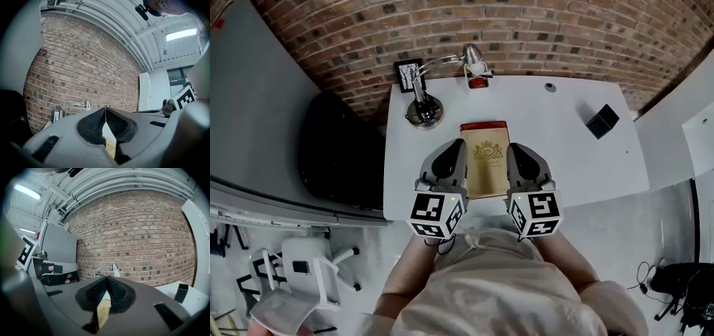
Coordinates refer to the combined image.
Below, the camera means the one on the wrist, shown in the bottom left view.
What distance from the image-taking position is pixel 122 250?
21.40 inches

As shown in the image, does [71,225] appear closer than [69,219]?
Yes

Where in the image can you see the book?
[103, 312]

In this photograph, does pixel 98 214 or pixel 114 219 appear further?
pixel 98 214

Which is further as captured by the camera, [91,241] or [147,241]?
[91,241]

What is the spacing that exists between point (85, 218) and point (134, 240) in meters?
0.983

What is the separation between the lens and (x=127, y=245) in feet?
1.748

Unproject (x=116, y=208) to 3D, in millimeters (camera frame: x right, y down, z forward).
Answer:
(156, -688, 625)

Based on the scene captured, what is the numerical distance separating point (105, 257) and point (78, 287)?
1.843 ft

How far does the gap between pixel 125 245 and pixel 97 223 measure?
21.21 inches

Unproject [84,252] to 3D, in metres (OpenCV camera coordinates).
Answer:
(-0.361, 0.006, 0.751)

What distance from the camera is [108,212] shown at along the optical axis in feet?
2.197

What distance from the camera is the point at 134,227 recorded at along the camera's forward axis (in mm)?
516

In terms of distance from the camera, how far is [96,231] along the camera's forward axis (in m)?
0.702

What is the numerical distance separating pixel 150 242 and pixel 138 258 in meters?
0.227

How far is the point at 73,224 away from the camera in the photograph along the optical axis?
0.989 m

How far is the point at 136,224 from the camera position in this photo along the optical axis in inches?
20.04

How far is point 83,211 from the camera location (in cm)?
93.0
